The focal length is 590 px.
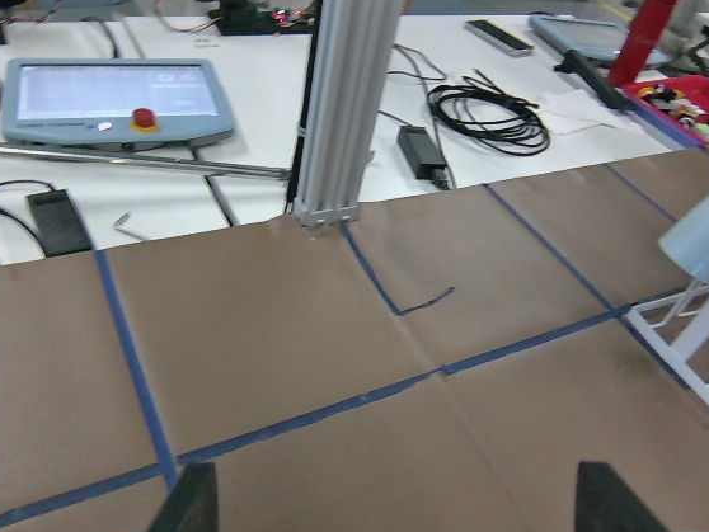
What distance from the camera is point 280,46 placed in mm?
999

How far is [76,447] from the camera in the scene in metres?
0.41

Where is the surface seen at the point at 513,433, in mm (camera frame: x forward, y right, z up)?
(492, 133, -140)

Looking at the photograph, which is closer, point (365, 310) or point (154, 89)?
point (365, 310)

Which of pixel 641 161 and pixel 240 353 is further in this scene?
pixel 641 161

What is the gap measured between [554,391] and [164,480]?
337 millimetres

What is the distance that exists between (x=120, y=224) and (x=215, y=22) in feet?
1.75

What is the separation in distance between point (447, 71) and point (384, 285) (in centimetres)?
63.7

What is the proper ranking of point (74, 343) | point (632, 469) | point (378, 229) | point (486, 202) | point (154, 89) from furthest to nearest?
point (154, 89)
point (486, 202)
point (378, 229)
point (632, 469)
point (74, 343)

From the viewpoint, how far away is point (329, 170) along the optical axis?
1.955ft

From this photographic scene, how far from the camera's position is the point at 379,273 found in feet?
1.91

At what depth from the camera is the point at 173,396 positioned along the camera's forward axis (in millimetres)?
451

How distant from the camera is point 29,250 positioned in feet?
1.82

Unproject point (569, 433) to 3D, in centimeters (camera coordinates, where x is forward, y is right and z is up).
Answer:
(50.4, 18.4, -14.3)

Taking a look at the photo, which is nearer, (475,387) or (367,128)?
(475,387)

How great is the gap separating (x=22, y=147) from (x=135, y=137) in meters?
0.12

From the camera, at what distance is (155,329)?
487 mm

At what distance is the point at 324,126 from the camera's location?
554 millimetres

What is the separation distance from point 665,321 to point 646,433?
148mm

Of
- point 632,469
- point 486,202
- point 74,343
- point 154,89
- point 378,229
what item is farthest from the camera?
point 154,89

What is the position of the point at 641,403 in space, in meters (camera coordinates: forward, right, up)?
(0.543, 0.264, -0.127)

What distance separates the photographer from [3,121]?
0.70 meters

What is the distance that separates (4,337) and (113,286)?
0.294ft
